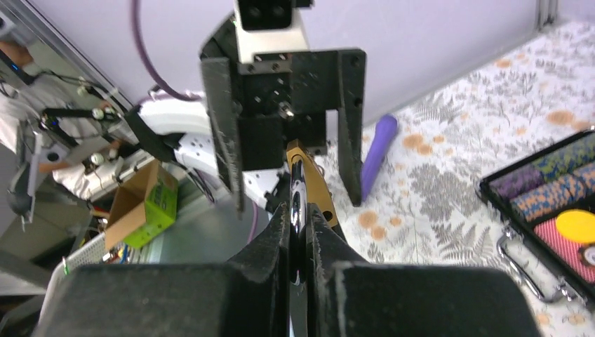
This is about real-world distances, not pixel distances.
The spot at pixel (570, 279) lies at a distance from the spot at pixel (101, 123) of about 0.915 m.
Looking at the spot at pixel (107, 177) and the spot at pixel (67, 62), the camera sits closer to the spot at pixel (67, 62).
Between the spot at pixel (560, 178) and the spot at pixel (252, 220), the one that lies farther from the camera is the spot at pixel (252, 220).
